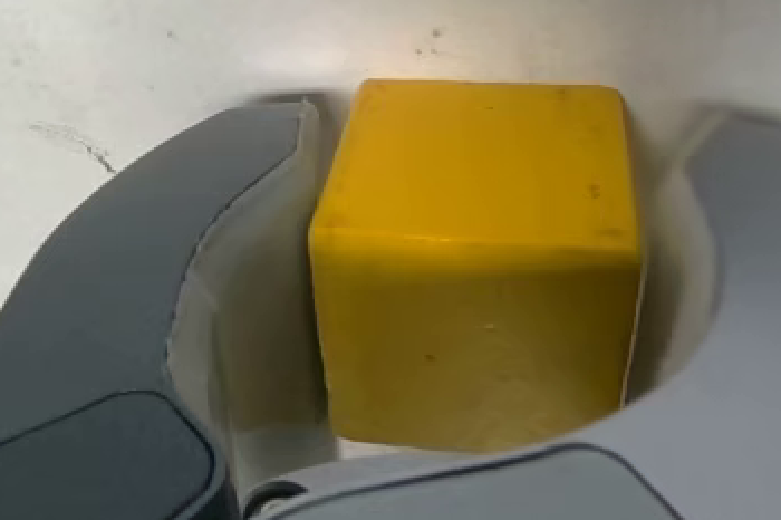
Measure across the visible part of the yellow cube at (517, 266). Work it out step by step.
Physical size ≈ 3.9 cm
Edge pixels: (311, 266), (641, 266)
Apparent size = 641 − 311 = 330 px
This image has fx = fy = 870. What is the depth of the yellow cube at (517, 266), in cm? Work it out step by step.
Distance = focal length × physical size / apparent size = 870 × 3.9 / 330 = 10.3 cm
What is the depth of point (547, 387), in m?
0.114
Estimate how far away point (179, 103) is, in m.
0.150
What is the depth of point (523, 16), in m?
0.128
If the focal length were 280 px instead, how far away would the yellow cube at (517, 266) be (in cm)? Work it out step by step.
Distance = focal length × physical size / apparent size = 280 × 3.9 / 330 = 3.3 cm
